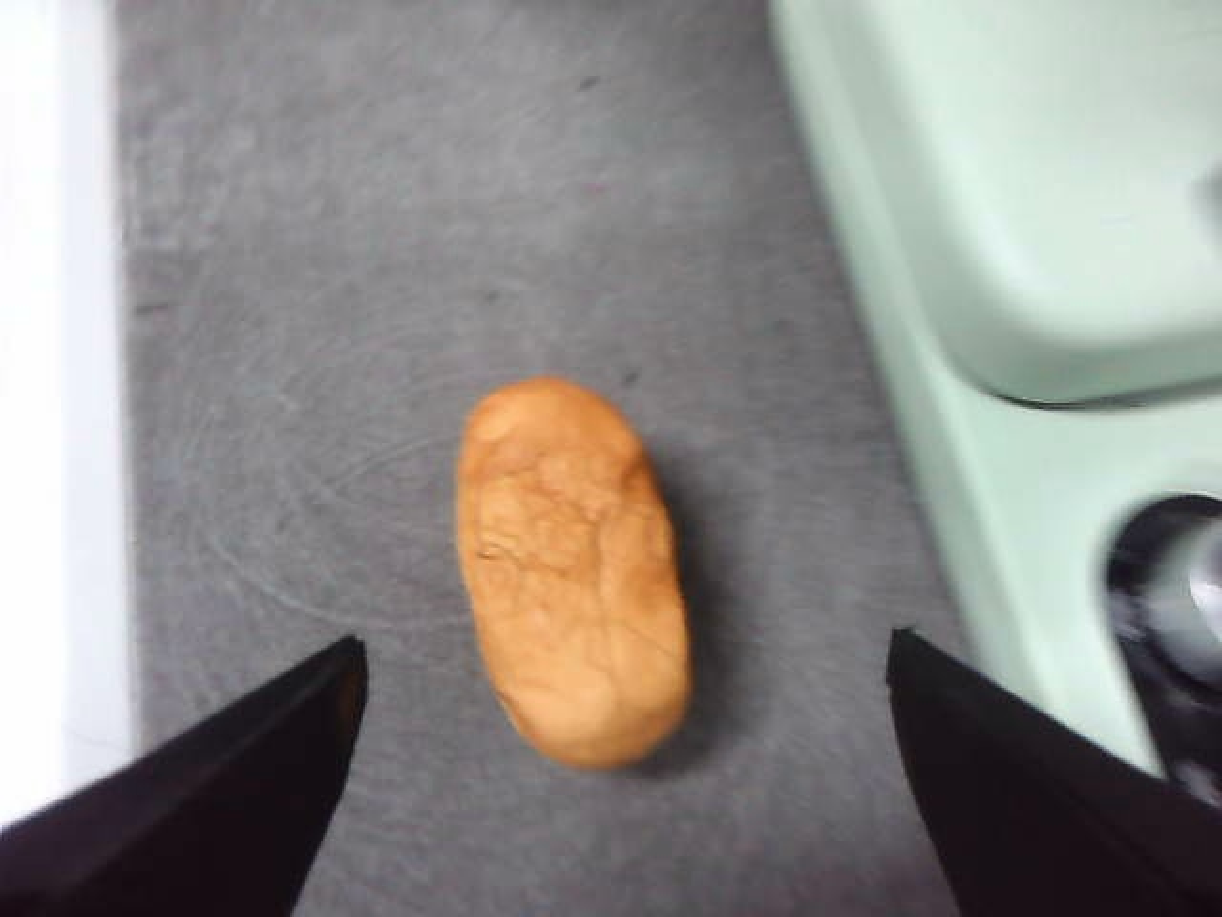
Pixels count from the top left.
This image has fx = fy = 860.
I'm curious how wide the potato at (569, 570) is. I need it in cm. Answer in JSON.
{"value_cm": 4.8}
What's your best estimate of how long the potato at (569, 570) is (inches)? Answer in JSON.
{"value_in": 3.6}
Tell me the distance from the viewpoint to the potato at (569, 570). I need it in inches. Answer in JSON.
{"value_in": 7.6}
